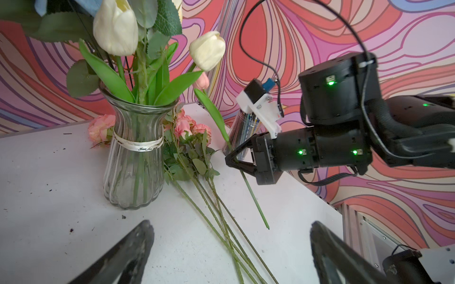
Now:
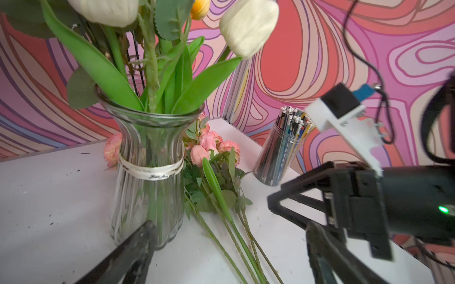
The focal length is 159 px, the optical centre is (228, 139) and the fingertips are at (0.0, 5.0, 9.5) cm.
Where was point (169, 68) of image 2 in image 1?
[153, 73]
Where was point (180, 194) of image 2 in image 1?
[161, 165]
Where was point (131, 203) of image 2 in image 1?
[123, 170]
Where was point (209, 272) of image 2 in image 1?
[184, 220]
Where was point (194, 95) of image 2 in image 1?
[171, 91]
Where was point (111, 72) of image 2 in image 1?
[115, 78]
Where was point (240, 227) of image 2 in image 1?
[209, 191]
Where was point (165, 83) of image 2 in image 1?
[149, 83]
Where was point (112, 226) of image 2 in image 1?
[106, 190]
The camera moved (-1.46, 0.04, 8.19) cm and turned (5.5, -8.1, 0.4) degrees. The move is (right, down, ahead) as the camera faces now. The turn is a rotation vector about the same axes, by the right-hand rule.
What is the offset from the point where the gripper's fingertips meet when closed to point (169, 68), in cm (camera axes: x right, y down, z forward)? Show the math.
Same point in image 1: (153, 73)
Lens distortion: small
Without the rotation = (153, 73) rotated by (-5.5, 8.1, -0.4) degrees = (181, 94)
Disparity in y = 94 - 68 = 26 px
Pixels from centre = 94 - 139 = -45 px
Depth = (focal length × move down - pixels from centre × move ahead) / disparity = (159 × 0.04 - (-45) × 8.19) / 26 = (6.36 - (-368.55)) / 26 = 374.91 / 26 = 14.4 cm
Right of the camera ≈ -5.4 cm
Down from the camera ≈ -6.1 cm
From the fingertips = (right, down, depth) - fingertips = (-5.4, -6.1, 14.4) - (0.0, 5.0, 9.5) = (-5.4, -11.1, 4.9) cm
Is that point where the fingertips would close? no
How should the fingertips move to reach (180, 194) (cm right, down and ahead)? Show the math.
Same point in image 1: (161, 165)
Lens distortion: small
Without the rotation = (161, 165) rotated by (-5.5, 8.1, -0.4) degrees = (185, 180)
Disparity in y = 180 - 194 = -14 px
Pixels from centre = 180 - 139 = 41 px
Depth = (focal length × move down - pixels from centre × move ahead) / disparity = (159 × 0.04 - 41 × 8.19) / (-14) = (6.36 - 335.79) / (-14) = -329.43 / (-14) = 23.5 cm
Right of the camera ≈ -7.1 cm
Down from the camera ≈ 7.7 cm
From the fingertips = (right, down, depth) - fingertips = (-7.1, 7.7, 23.5) - (0.0, 5.0, 9.5) = (-7.1, 2.7, 14.0) cm
Is that point where the fingertips would close? no
